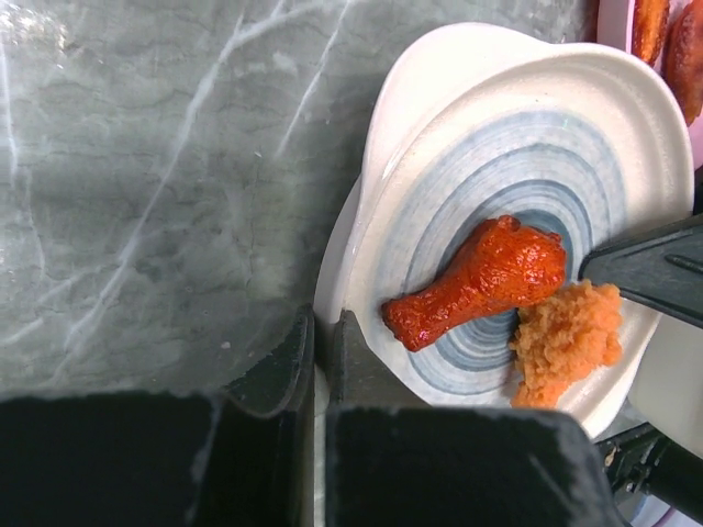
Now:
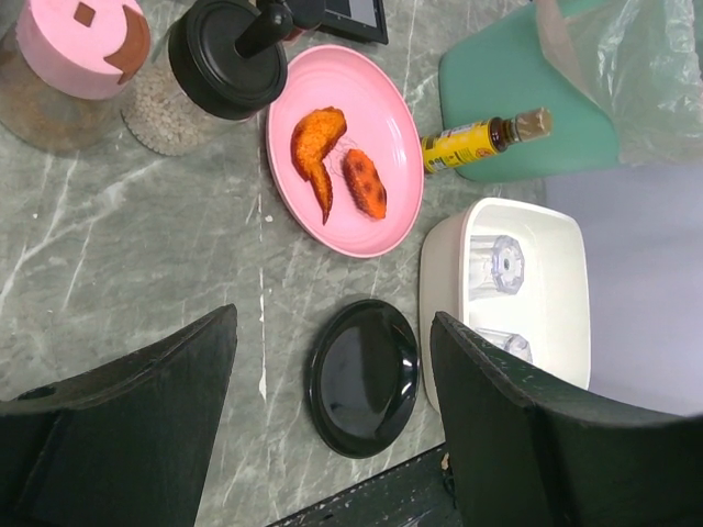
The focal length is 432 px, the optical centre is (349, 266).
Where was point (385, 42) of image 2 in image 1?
out of view
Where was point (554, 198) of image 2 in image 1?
out of view
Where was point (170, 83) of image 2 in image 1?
out of view
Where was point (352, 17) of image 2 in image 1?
out of view
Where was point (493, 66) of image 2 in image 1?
out of view
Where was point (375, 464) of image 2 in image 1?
hidden
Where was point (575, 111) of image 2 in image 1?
out of view
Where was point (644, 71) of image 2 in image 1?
out of view
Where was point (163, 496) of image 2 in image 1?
on the gripper
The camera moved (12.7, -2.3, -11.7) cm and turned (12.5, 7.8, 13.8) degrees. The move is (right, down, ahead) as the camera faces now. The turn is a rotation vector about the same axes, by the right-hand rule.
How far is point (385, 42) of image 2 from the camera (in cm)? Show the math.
In image 1: out of view, so can't triangulate
Estimated depth ≈ 45.3 cm
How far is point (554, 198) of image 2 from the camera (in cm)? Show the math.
In image 1: out of view, so can't triangulate
Estimated depth ≈ 80.6 cm
